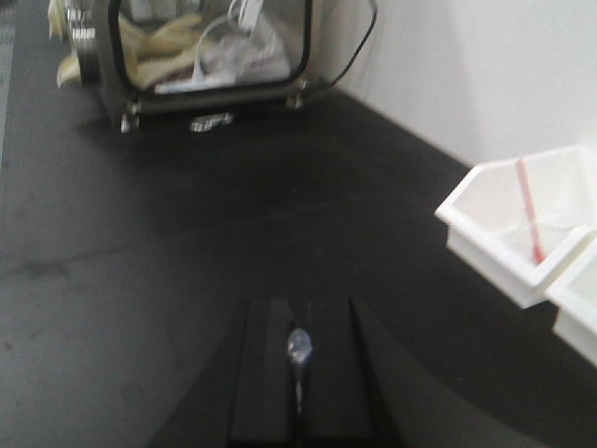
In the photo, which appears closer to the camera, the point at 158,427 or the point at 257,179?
the point at 158,427

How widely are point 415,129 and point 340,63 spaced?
1.001 feet

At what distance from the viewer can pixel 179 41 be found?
37.32 inches

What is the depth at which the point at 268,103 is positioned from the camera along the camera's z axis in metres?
1.026

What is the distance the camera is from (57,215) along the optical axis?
25.31 inches

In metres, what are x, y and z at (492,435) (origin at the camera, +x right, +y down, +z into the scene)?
(0.027, 0.032, 0.066)

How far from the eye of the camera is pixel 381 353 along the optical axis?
0.090 meters

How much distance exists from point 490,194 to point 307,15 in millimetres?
561

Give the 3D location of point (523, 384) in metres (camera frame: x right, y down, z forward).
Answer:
(0.216, 0.168, 0.446)

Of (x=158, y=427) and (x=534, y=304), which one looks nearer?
(x=158, y=427)

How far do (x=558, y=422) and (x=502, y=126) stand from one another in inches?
19.21

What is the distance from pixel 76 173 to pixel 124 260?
0.851 ft

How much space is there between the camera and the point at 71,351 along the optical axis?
44.8 cm

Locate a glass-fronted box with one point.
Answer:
[206, 48]

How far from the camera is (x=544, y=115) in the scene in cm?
69.0

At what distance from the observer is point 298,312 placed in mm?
506

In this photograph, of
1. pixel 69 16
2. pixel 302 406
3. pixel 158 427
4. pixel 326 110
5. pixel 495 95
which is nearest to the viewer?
pixel 302 406

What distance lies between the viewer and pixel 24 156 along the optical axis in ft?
2.572

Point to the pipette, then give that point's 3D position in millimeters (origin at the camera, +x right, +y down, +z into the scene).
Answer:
(298,348), at (0, 29, 95)
